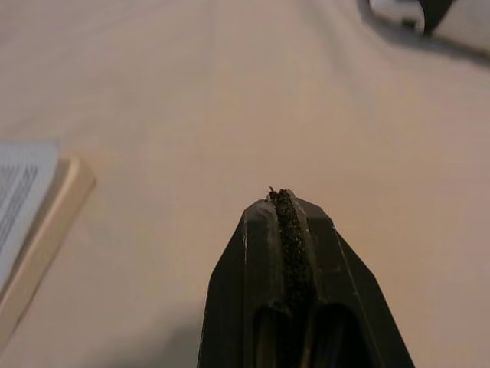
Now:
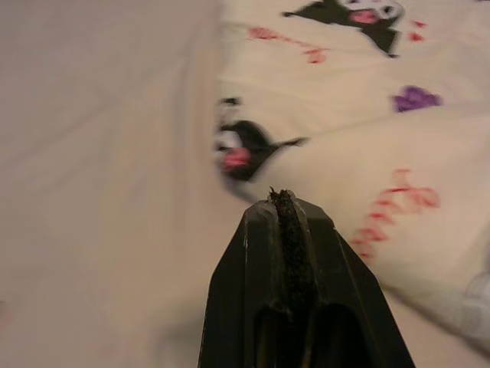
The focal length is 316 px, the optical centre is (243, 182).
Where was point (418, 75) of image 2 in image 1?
out of view
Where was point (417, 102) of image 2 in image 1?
out of view
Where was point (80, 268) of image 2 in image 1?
[202, 129]
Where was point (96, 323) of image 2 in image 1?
[253, 189]
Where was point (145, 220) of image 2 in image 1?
[285, 77]
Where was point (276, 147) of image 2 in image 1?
out of view
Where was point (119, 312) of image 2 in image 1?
[287, 174]
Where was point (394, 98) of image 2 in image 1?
out of view
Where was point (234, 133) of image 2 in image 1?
out of view
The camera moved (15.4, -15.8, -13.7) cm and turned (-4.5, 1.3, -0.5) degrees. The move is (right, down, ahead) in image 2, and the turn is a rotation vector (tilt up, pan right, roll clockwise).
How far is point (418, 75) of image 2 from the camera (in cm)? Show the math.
In image 1: out of view, so can't triangulate
Depth ~ 46.4 cm
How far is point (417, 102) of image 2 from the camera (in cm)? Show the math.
In image 1: out of view, so can't triangulate
Depth ~ 42.8 cm
